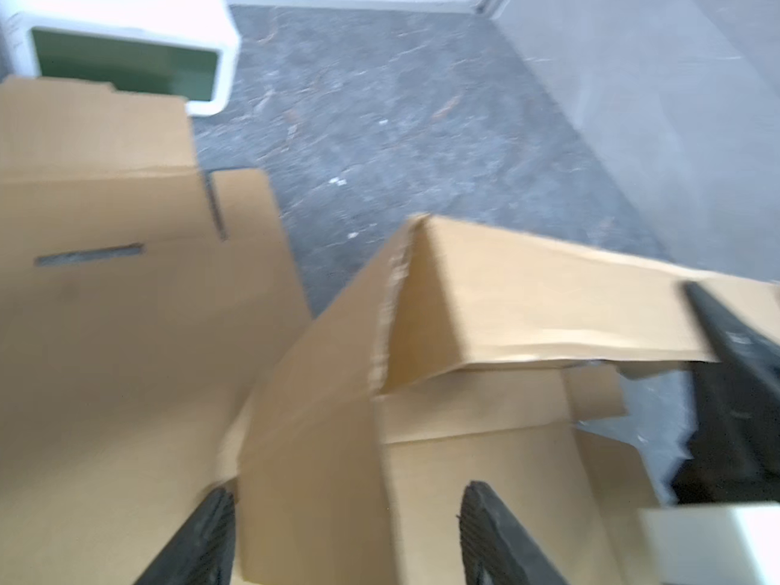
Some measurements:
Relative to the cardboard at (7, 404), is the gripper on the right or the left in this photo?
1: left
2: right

2

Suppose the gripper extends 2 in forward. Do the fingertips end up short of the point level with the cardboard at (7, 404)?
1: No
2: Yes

2

